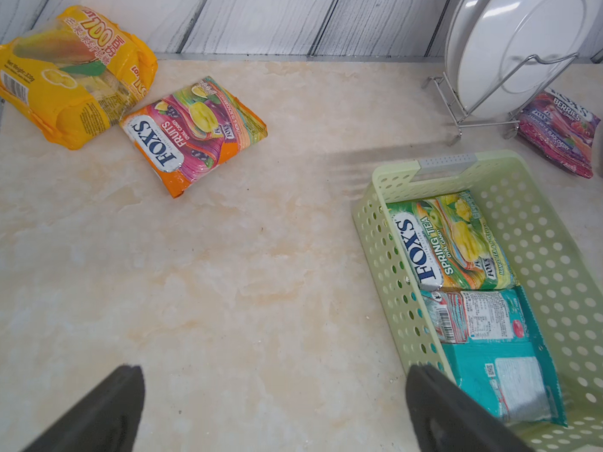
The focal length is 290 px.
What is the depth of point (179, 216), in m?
0.35
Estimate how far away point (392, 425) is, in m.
0.29
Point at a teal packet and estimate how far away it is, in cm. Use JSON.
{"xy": [504, 372], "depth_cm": 30.1}
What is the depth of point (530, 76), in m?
0.40
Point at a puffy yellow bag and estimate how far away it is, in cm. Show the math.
Position in the image: (72, 72)
Endpoints: (25, 115), (115, 25)
Size in the image = √((115 − 25)² + (115 − 25)²) = 127 px
Real size ≈ 15.6 cm
Depth = focal length × real size / size in the image = 290 × 15.6 / 127 = 35.6 cm
